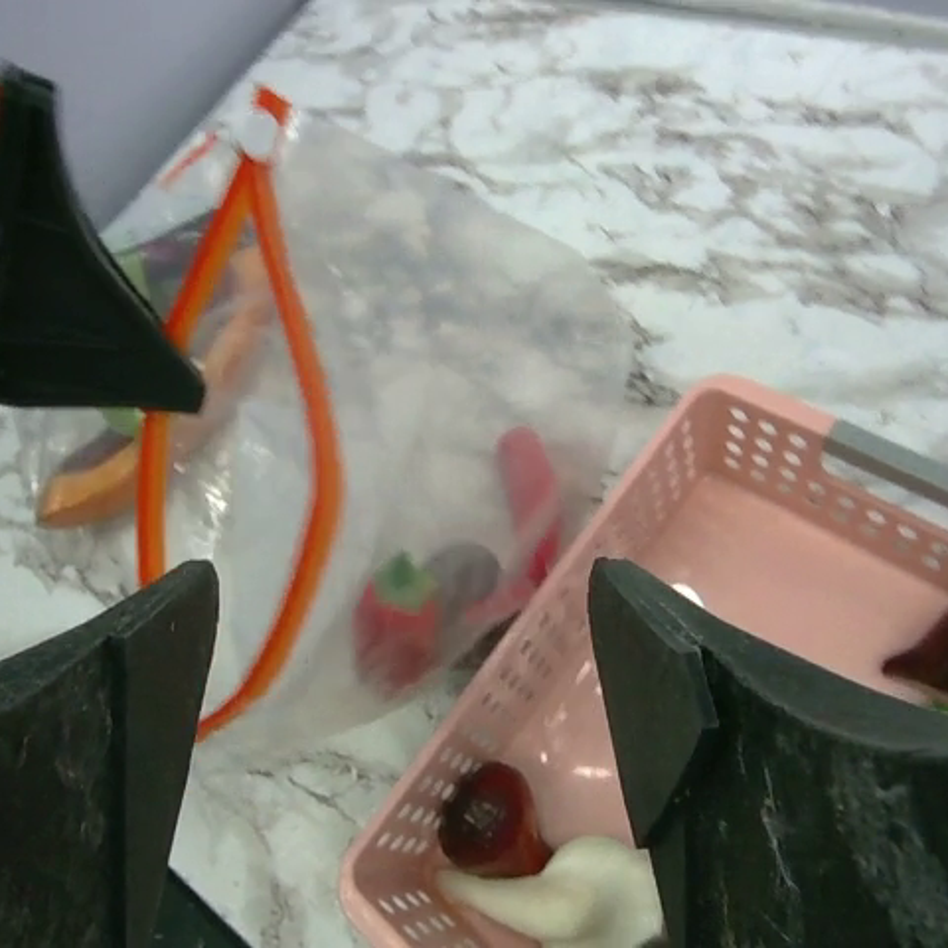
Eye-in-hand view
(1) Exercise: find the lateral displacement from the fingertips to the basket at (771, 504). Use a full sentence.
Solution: Compared with the fingertips, the basket at (771, 504) sits off to the side by 0.186 m right.
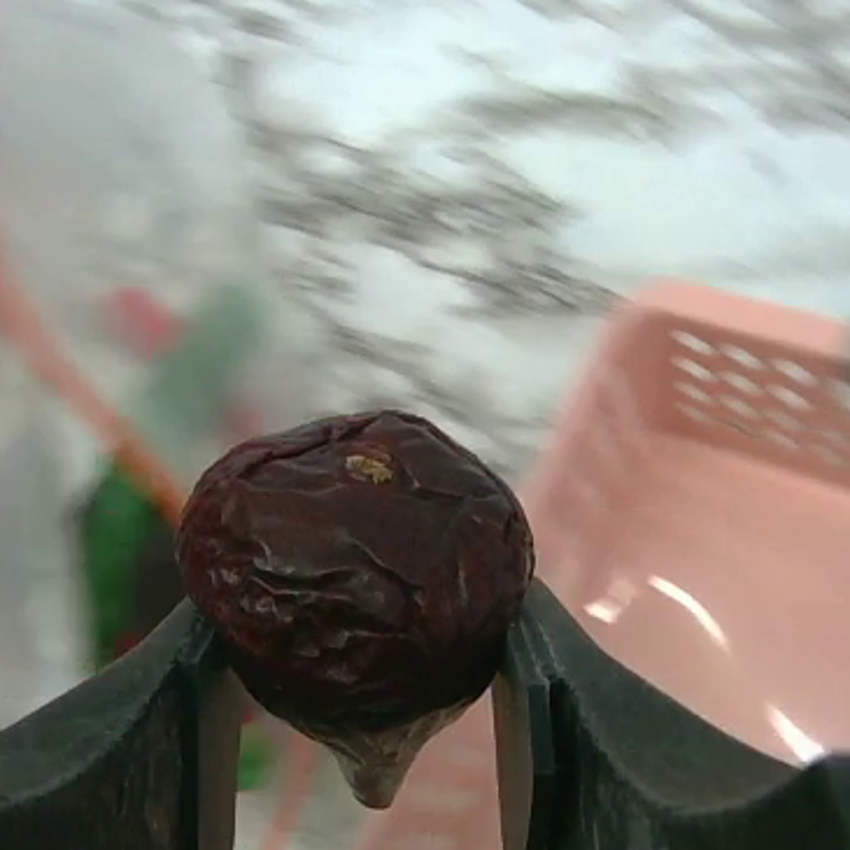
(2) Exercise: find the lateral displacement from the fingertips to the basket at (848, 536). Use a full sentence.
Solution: Compared with the fingertips, the basket at (848, 536) sits off to the side by 0.151 m right.
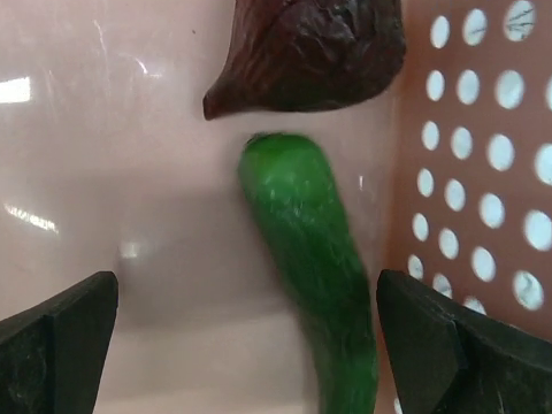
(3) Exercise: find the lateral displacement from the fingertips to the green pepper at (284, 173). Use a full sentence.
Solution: Compared with the fingertips, the green pepper at (284, 173) sits off to the side by 0.012 m right.
